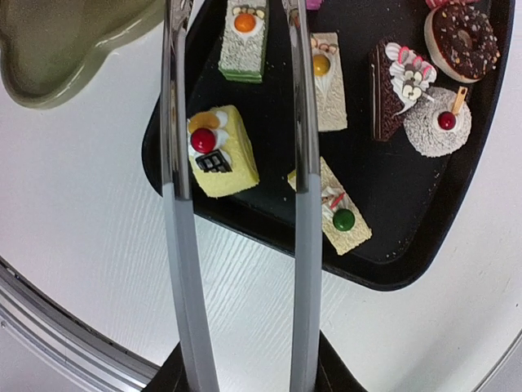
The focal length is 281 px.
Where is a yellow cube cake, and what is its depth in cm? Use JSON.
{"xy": [225, 159], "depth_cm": 16.0}
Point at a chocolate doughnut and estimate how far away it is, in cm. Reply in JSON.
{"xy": [461, 37], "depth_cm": 16.2}
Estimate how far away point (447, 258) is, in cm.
21.1
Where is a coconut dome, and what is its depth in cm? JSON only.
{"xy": [436, 127], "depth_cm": 16.4}
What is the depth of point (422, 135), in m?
0.177
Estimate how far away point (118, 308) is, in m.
0.249
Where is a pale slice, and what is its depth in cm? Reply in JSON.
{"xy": [333, 90], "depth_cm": 16.4}
